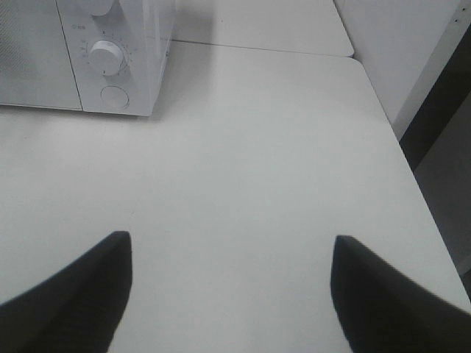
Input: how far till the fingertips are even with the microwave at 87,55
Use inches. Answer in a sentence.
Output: The gripper's remaining advance to be level with the microwave at 87,55 is 14.3 inches.
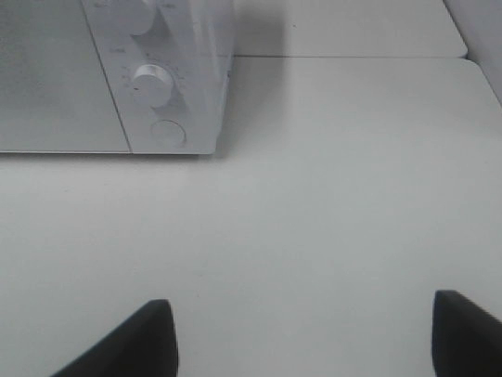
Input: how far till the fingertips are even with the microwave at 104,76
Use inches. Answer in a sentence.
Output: The gripper's remaining advance to be level with the microwave at 104,76 is 14.5 inches.
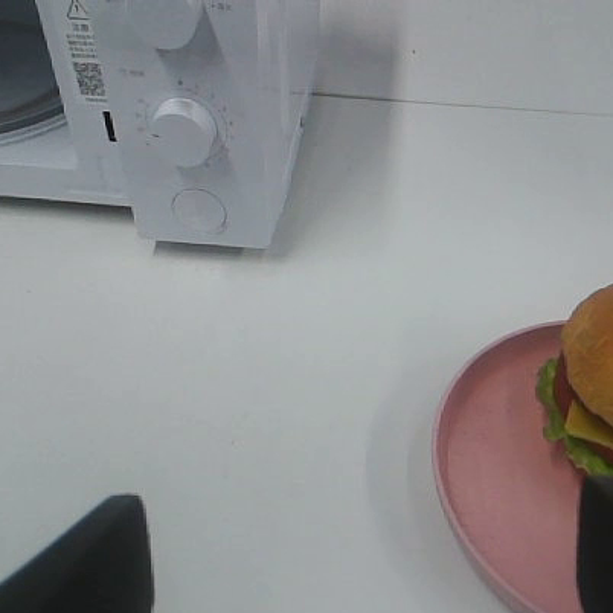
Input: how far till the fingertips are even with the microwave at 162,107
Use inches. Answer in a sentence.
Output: The gripper's remaining advance to be level with the microwave at 162,107 is 14.4 inches.
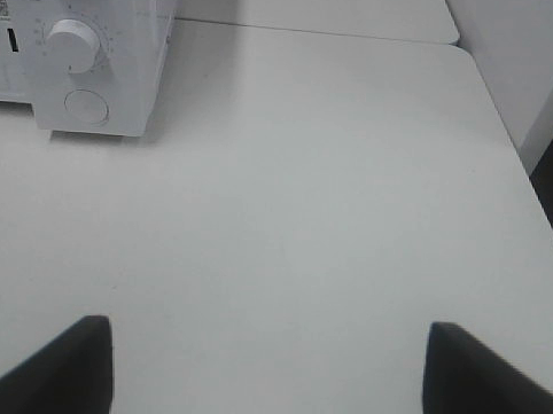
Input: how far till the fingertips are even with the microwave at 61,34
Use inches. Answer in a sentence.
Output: The gripper's remaining advance to be level with the microwave at 61,34 is 13.5 inches.
